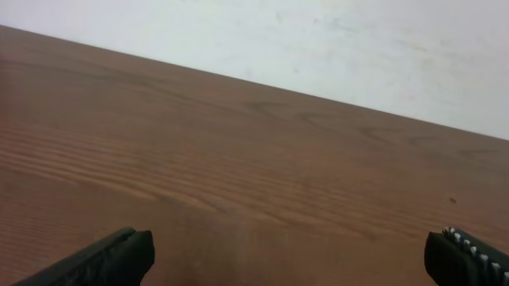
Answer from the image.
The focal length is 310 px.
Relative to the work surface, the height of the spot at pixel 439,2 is 221 millimetres.
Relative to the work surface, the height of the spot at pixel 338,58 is 84 millimetres.
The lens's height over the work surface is 241 millimetres.
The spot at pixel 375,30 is 150 millimetres above the work surface.
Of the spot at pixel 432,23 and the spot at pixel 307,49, the spot at pixel 432,23 is higher.
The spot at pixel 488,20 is 214 millimetres above the work surface.
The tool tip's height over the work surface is 164 millimetres.
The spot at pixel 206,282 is 0 millimetres above the work surface.
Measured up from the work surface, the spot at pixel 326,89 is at 20 millimetres.
